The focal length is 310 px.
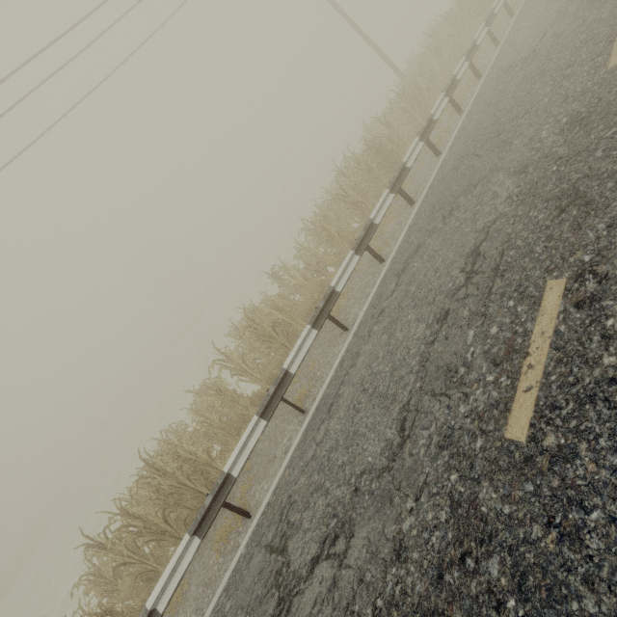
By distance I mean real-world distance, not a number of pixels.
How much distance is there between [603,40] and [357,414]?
296 inches

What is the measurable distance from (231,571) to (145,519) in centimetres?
258

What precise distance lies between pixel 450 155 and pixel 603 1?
3.56m

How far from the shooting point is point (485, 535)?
2.40 meters

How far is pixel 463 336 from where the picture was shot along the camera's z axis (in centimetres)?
379

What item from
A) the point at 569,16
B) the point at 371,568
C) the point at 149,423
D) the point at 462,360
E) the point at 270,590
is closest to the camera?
the point at 371,568

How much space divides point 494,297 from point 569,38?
670 cm

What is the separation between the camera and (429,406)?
141 inches

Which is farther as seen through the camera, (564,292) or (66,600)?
(66,600)

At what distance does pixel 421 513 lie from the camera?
9.53 ft

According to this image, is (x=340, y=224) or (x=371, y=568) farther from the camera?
(x=340, y=224)

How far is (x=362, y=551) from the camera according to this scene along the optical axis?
124 inches

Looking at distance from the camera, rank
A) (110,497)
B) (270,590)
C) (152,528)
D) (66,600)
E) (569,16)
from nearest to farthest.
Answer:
(270,590) < (152,528) < (569,16) < (66,600) < (110,497)

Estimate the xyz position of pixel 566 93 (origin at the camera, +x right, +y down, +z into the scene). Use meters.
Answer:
(4.33, -3.60, 5.18)

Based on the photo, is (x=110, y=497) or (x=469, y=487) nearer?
(x=469, y=487)

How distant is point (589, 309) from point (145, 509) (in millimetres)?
7985

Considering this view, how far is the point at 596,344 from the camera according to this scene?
8.51 feet

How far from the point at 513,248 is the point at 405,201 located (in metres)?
5.44

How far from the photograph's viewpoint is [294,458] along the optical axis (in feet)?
17.3
